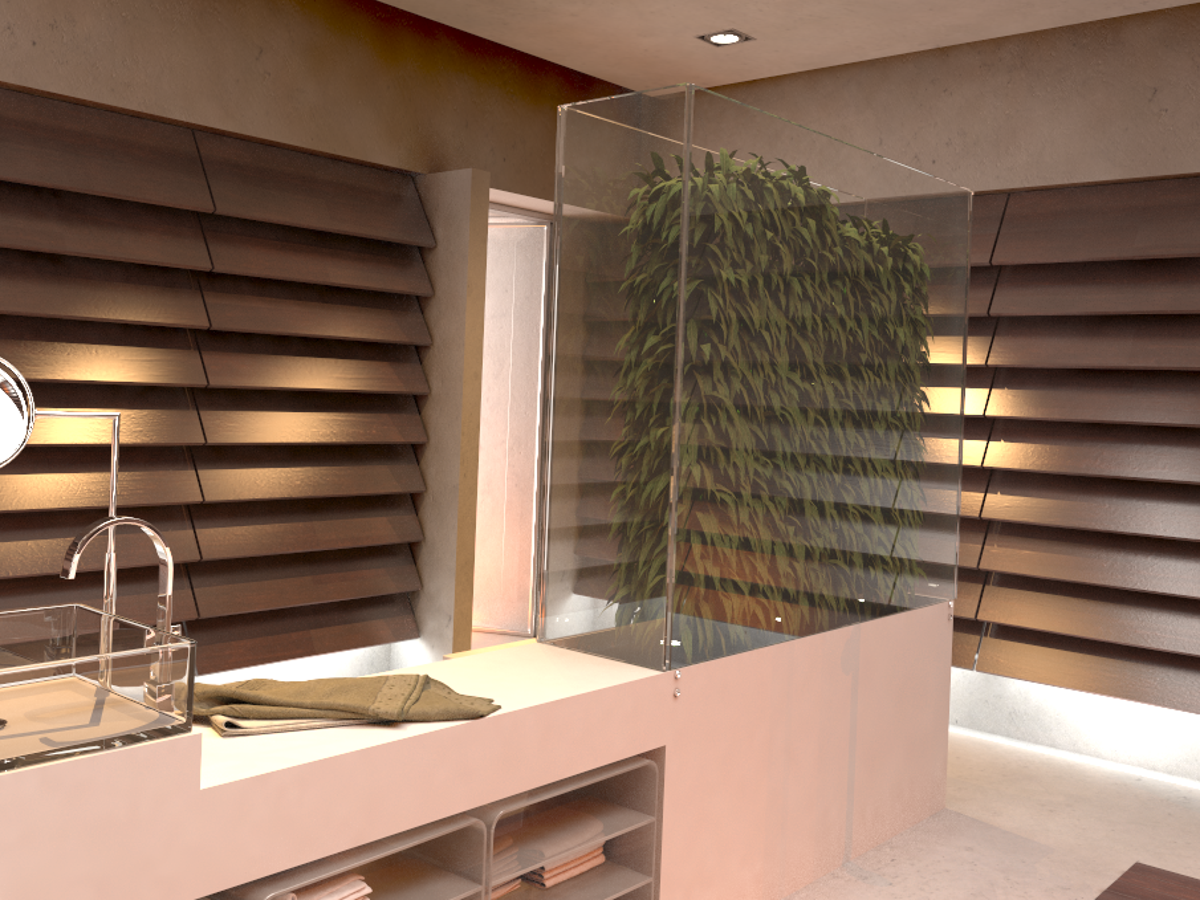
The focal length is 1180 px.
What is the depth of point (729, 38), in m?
4.32
